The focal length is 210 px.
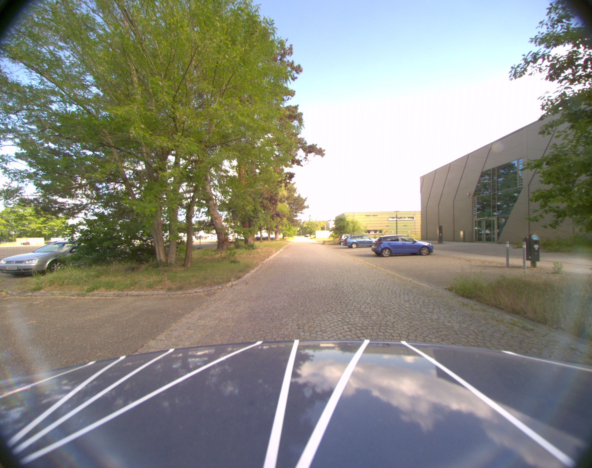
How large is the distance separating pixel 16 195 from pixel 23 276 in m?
3.58

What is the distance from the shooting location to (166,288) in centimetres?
638

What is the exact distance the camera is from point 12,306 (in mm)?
5438

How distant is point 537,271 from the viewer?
8229mm

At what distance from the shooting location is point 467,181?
920 inches

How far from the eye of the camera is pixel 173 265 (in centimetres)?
865

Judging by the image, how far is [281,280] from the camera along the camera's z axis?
7963 millimetres

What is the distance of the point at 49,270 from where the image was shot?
8.69 m

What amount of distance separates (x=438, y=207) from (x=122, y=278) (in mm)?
33562

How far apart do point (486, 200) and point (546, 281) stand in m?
48.1

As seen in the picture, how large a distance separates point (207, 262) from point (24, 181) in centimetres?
738

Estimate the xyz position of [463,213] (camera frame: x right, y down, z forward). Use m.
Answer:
(19.31, -2.64, 24.11)

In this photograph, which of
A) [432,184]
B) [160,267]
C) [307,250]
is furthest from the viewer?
[432,184]

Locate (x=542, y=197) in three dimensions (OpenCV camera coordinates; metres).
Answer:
(5.53, -0.88, 4.69)

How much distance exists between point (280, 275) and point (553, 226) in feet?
25.8

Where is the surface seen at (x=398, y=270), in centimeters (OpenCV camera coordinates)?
(488, 164, 999)

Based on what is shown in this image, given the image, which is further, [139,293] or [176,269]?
[176,269]

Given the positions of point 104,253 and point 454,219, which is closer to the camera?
point 104,253

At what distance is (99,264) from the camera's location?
877cm

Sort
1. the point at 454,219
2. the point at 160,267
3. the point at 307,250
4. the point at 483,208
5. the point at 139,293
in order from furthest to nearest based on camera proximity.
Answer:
the point at 483,208 > the point at 454,219 > the point at 307,250 > the point at 160,267 > the point at 139,293

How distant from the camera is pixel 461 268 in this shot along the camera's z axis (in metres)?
9.82

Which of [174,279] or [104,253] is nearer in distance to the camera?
[174,279]

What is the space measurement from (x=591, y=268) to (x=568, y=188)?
309 inches
